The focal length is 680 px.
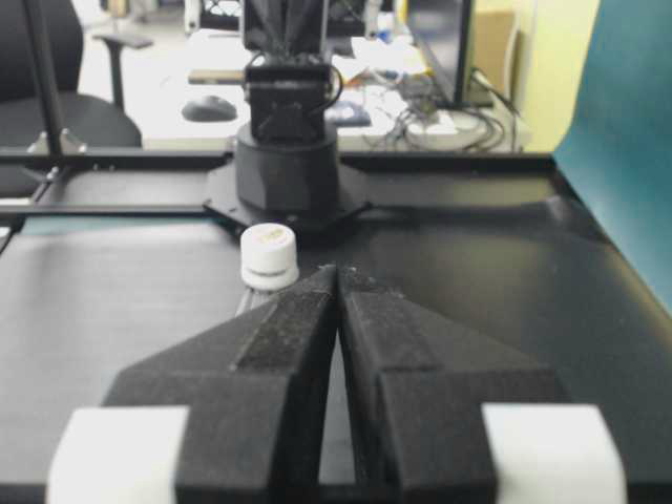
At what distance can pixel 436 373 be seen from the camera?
0.289 feet

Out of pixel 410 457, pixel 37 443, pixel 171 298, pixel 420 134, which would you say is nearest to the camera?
pixel 410 457

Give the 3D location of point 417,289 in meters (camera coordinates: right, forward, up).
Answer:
(0.074, 0.587, -0.023)

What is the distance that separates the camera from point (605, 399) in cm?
47.8

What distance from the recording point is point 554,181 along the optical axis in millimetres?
803

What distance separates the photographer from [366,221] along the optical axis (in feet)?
2.27

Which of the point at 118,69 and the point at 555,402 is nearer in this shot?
the point at 555,402

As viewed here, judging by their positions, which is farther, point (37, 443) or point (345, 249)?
point (345, 249)

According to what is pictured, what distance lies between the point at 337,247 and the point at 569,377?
24.3 cm

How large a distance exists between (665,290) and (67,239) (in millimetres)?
537

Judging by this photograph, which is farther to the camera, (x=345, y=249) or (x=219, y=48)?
(x=219, y=48)

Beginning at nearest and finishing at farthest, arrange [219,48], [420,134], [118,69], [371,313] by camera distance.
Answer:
[371,313]
[420,134]
[219,48]
[118,69]

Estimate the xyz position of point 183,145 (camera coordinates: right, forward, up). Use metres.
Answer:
(-0.208, 0.957, 0.164)

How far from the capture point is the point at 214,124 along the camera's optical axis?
100.3 centimetres

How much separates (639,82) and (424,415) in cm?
63.7

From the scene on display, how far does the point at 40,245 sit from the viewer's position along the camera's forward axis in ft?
2.08

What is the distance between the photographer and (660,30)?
1.941 feet

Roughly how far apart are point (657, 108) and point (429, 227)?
230 mm

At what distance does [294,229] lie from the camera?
2.081 ft

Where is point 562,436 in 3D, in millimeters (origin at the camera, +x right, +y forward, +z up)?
(26, 77, -20)

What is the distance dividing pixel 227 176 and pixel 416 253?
0.22m

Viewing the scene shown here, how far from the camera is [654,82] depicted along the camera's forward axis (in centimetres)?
60.2

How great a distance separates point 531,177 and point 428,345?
75.3 cm
